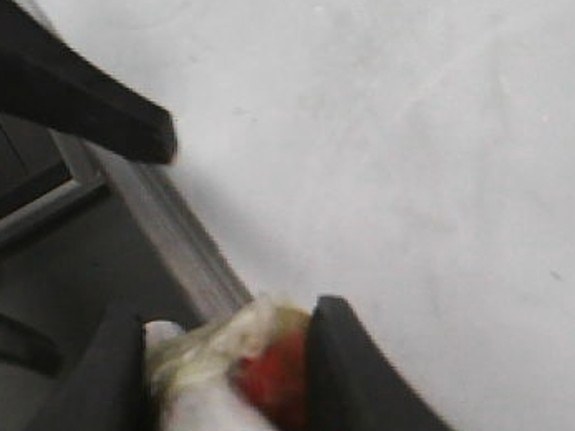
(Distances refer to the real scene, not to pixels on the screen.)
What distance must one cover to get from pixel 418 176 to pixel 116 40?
14.7 centimetres

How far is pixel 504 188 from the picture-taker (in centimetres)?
20.8

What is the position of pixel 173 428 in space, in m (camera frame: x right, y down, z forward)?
(-0.012, 0.022, 0.086)

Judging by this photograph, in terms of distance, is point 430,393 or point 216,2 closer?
point 430,393

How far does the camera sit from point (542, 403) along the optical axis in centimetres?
19.8

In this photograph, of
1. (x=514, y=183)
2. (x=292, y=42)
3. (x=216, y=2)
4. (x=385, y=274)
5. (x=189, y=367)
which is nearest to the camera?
(x=189, y=367)

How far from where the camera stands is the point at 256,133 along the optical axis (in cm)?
25.9

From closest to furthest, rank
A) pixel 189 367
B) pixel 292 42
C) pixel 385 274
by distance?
pixel 189 367 < pixel 385 274 < pixel 292 42

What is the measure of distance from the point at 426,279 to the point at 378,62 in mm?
63

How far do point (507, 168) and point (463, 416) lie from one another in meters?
0.062

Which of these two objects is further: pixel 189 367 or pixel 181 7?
pixel 181 7

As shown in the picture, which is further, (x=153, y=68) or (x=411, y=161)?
(x=153, y=68)

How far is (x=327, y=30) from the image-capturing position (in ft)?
0.803

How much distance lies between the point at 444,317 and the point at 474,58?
0.067 metres

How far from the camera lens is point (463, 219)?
214 mm

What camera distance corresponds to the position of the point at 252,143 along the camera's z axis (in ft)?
0.852

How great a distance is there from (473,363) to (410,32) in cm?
9.0

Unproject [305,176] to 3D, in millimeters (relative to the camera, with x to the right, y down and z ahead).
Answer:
(5, -12, 246)

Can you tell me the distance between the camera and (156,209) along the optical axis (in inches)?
11.08

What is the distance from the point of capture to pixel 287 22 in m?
0.255

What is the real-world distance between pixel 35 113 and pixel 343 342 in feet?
0.327

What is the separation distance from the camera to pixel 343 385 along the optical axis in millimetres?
89

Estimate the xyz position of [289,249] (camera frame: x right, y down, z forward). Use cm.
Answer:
(0.0, 1.0, 24.8)
